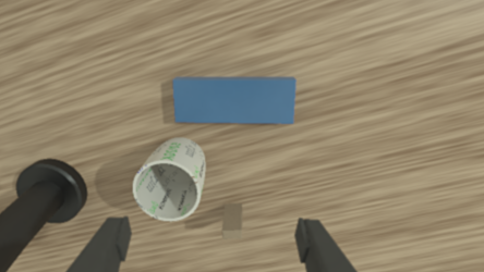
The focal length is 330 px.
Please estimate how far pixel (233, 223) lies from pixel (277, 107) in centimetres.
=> 14.6
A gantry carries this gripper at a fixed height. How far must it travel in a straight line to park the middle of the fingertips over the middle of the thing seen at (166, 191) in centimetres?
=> 10.8
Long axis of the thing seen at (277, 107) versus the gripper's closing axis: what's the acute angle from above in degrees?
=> 2
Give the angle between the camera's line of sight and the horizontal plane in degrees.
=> 70
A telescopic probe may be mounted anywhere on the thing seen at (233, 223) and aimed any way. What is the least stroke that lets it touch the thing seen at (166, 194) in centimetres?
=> 4.7
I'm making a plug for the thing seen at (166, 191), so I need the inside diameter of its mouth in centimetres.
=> 6.6
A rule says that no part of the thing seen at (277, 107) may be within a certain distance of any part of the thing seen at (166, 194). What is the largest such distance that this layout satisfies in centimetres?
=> 2.3
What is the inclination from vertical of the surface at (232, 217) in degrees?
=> 0
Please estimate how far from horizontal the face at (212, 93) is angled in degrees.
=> 0
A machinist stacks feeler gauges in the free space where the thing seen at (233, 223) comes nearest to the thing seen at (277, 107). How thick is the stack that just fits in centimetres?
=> 11.6
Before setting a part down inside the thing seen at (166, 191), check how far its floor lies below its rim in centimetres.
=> 7.4
